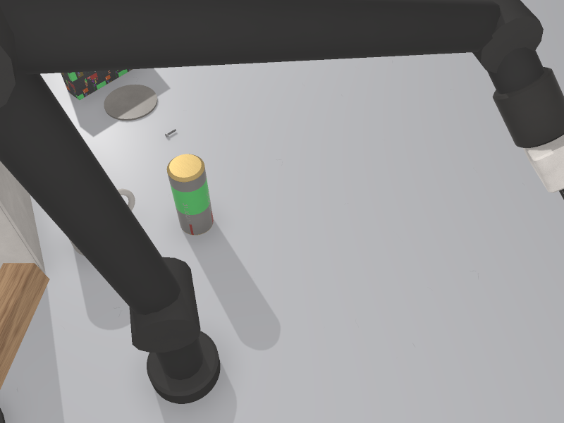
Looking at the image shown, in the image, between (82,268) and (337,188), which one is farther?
(337,188)

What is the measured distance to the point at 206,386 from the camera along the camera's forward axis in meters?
0.676

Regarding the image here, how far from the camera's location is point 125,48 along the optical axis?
33.7 centimetres

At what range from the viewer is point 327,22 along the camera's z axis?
1.396 ft

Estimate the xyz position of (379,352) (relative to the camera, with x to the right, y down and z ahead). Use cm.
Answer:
(13.2, 19.0, 73.1)

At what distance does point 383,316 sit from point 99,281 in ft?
1.365

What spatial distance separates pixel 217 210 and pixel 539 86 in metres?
0.502

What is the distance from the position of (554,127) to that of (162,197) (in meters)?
0.587

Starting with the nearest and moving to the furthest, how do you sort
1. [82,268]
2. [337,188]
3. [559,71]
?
[82,268] < [337,188] < [559,71]

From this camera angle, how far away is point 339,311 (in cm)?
76.9

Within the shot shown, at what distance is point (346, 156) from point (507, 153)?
287 millimetres

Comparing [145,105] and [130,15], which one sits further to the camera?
[145,105]

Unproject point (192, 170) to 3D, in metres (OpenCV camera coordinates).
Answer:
(-0.124, -0.056, 0.754)

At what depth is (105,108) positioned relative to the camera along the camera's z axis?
102.9 centimetres

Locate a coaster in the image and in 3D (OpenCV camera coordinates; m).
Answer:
(130, 102), at (-0.290, -0.209, 1.041)

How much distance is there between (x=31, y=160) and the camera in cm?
35.0

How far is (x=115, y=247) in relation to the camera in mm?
443

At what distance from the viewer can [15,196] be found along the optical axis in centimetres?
78.4
